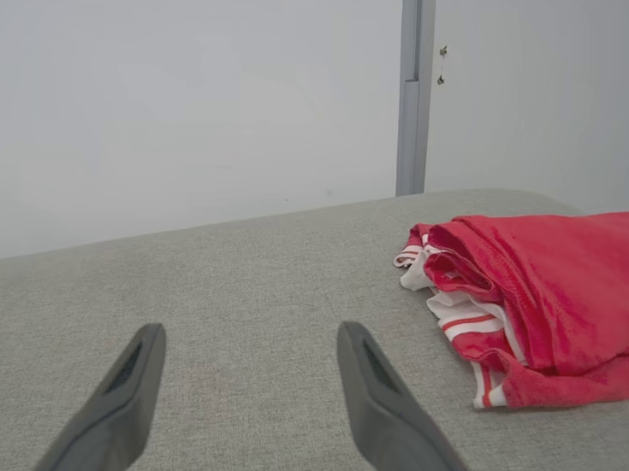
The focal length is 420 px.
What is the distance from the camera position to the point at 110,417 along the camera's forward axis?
0.07 meters

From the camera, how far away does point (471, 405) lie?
0.23 metres

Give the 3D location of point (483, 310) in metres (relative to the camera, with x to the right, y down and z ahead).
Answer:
(0.100, 0.046, 0.272)

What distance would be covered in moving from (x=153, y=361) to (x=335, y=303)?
0.22m

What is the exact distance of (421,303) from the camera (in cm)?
30.2

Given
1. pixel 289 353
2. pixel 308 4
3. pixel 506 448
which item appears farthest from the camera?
pixel 308 4

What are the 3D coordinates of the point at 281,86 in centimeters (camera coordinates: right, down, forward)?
(-4.5, -20.1, 58.9)

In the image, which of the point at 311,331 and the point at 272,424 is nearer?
the point at 272,424

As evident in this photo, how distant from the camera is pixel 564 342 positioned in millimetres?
225

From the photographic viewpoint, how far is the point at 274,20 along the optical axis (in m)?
0.55

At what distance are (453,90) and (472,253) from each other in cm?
51.5

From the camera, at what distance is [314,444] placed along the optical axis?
0.21 metres

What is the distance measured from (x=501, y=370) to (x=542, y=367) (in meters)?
0.02

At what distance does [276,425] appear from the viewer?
216 mm

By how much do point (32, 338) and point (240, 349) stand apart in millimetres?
158

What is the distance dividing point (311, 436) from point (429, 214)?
288 millimetres

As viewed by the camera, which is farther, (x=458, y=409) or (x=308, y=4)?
(x=308, y=4)

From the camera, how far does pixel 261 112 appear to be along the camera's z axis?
0.60 meters

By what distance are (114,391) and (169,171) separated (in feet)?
1.85

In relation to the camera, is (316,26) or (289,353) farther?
(316,26)

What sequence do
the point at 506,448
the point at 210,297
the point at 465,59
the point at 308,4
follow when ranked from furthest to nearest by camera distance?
the point at 465,59 > the point at 308,4 > the point at 210,297 > the point at 506,448

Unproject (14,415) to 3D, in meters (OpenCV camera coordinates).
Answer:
(-0.176, 0.106, 0.218)

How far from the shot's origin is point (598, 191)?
0.84 m
